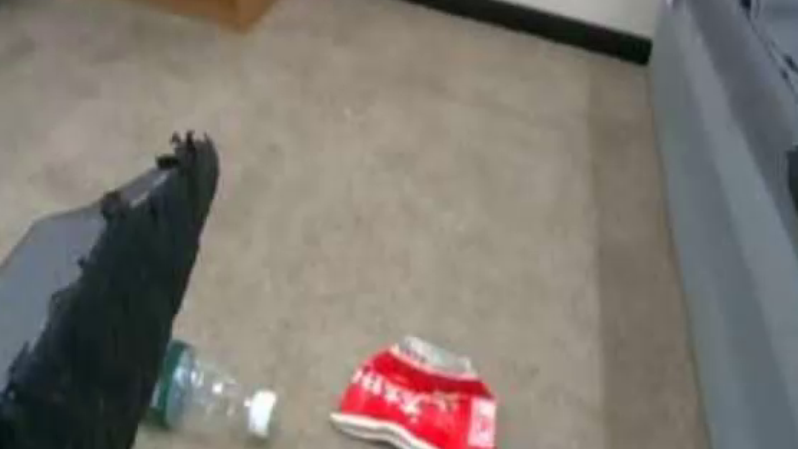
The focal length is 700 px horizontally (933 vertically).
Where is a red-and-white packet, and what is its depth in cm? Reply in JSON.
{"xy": [416, 396], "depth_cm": 73.4}
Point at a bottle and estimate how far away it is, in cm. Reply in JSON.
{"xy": [197, 396], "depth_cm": 68.1}
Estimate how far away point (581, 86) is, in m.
1.457
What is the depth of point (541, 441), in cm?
75.9
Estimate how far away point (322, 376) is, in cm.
77.0
